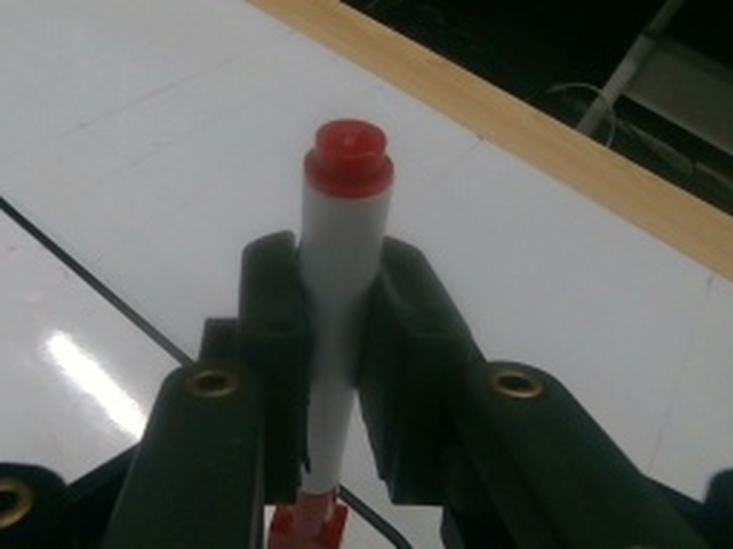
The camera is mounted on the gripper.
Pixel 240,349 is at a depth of 8 cm.
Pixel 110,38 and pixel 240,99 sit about 7 cm from each other.
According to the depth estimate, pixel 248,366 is 8 cm from the camera.
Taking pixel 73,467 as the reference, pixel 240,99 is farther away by 14 cm.
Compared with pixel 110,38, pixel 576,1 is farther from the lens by 126 cm.
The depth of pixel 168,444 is 6 cm.
